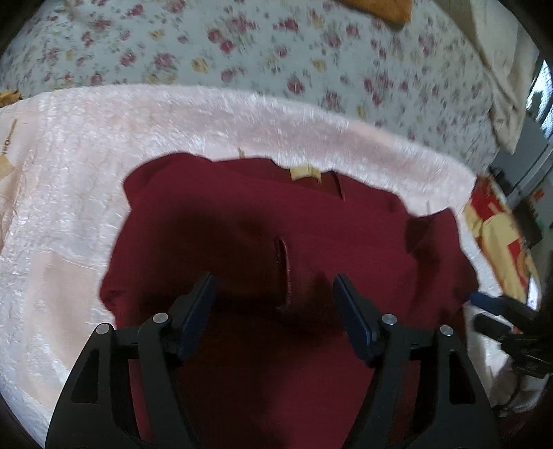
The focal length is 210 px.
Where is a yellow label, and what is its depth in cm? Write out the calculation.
Pixel: (304, 172)
Endpoints: (289, 171), (321, 174)
Apparent size = √((321 − 289)² + (174 − 171)²) = 32 px
True size ≈ 4.4 cm
Depth = focal length × true size ÷ apparent size = 210 × 4.4 ÷ 32 = 28.9 cm
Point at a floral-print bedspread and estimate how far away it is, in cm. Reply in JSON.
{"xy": [242, 45], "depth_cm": 21.6}
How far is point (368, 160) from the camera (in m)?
0.306
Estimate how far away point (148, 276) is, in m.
0.113
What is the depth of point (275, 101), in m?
0.239
